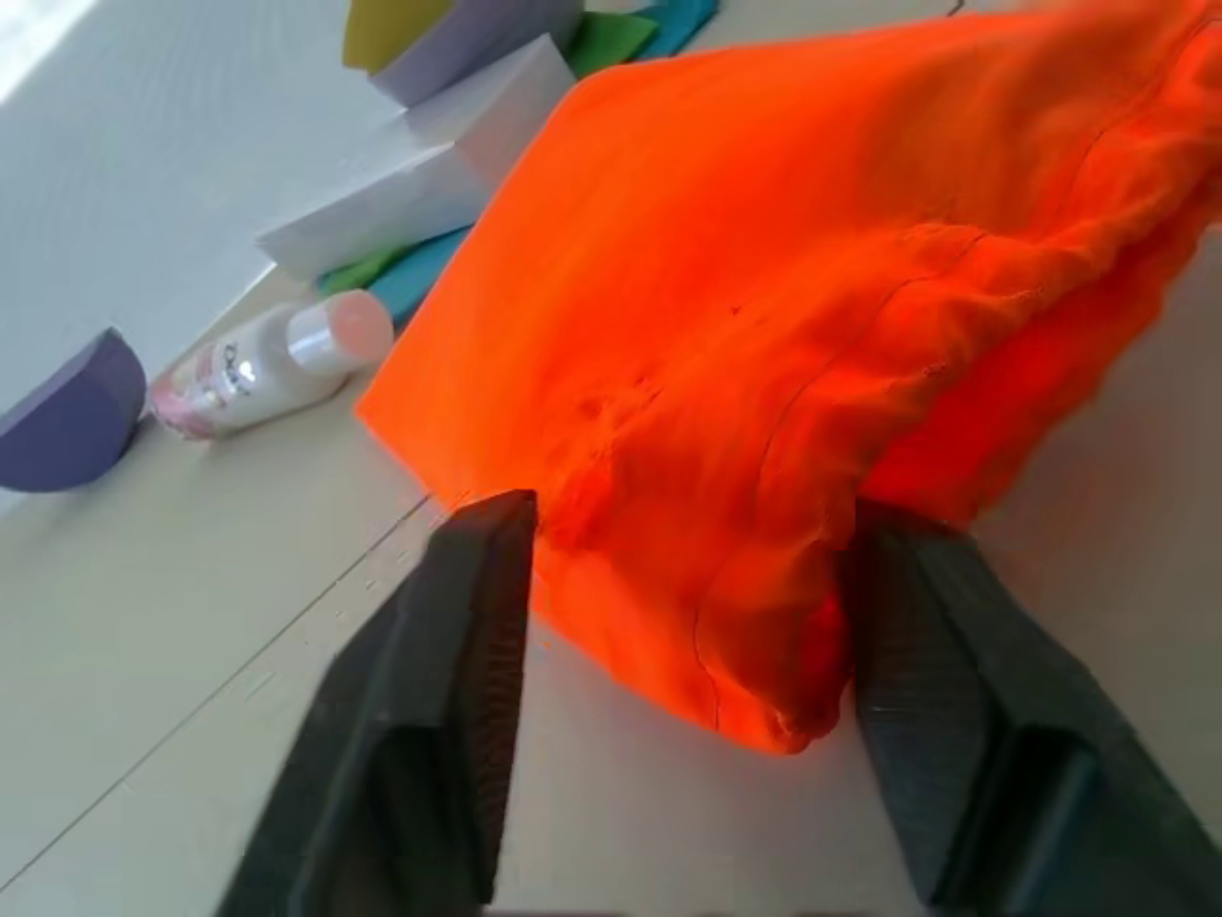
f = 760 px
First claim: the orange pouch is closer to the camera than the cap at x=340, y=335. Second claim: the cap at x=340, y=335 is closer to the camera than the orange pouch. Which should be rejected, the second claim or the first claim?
the second claim
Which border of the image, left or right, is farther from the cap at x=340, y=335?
right
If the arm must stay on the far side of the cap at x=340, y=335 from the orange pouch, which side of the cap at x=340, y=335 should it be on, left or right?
left
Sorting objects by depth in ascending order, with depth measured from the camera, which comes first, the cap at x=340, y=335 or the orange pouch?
the orange pouch
